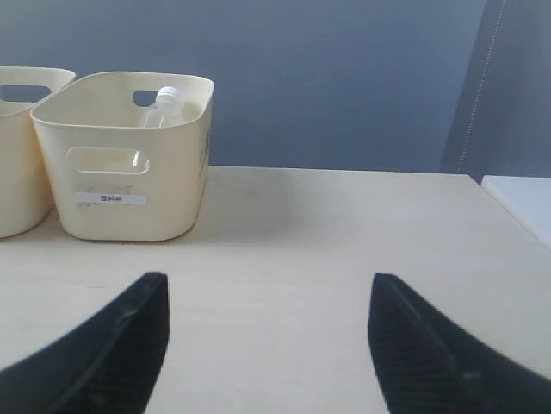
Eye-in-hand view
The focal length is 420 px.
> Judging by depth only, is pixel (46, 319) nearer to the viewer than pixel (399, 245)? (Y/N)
Y
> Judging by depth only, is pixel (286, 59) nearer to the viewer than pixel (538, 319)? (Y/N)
N
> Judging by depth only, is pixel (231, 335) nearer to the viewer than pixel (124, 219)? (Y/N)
Y
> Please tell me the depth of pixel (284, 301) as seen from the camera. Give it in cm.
~41.0 cm
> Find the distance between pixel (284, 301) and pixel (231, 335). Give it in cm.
~6.6 cm
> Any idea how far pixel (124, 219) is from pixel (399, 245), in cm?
~31.6 cm
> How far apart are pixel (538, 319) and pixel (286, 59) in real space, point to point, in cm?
~66.9 cm
